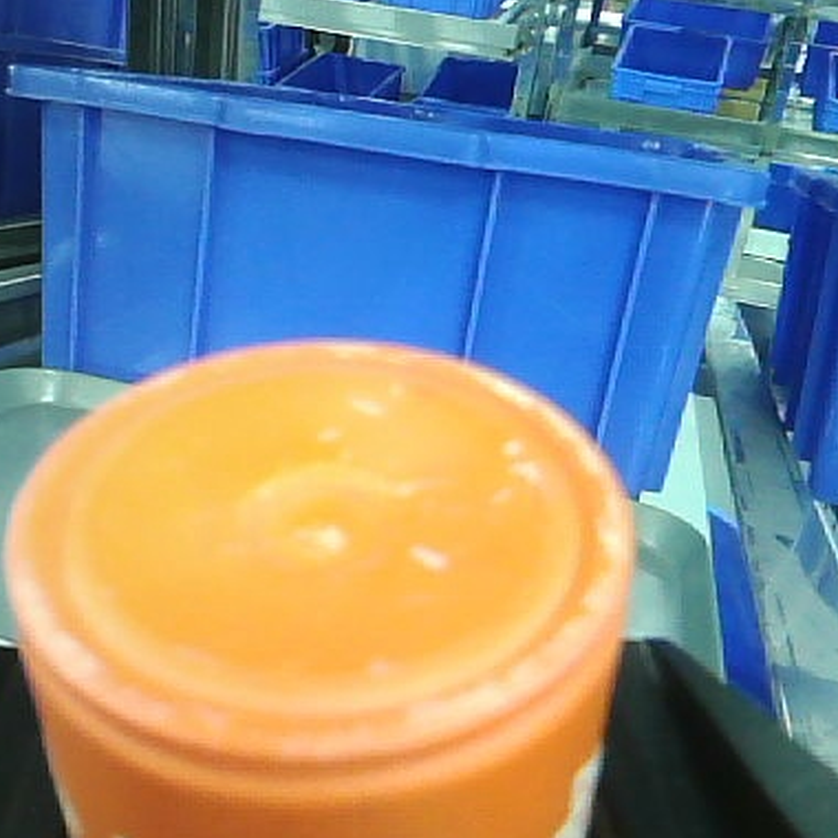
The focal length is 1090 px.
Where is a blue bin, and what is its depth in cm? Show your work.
Pixel: (554, 254)
Endpoints: (44, 185), (704, 326)
Size in pixels = √((704 - 44)² + (326 - 185)²) = 675 px
Real size ≈ 32.2 cm
Distance = focal length × real size / size in pixels = 1090 × 32.2 / 675 = 52.0 cm
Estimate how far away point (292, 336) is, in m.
0.538
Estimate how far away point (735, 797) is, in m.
0.086
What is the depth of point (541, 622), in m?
0.075
